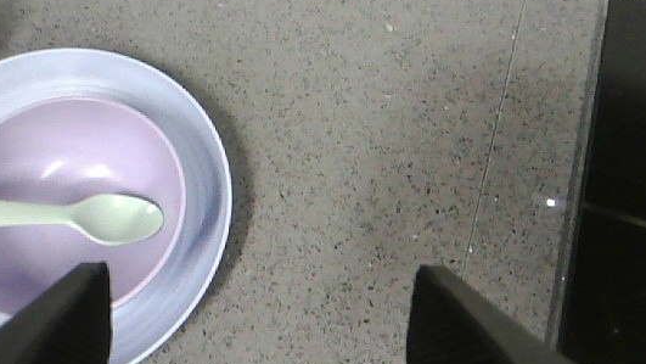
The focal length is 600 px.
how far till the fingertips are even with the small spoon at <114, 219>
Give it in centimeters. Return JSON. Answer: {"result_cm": 22.7}
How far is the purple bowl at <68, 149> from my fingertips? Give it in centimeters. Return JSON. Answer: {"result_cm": 29.4}
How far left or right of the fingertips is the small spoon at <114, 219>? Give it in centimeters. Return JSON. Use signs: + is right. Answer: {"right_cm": -8.8}
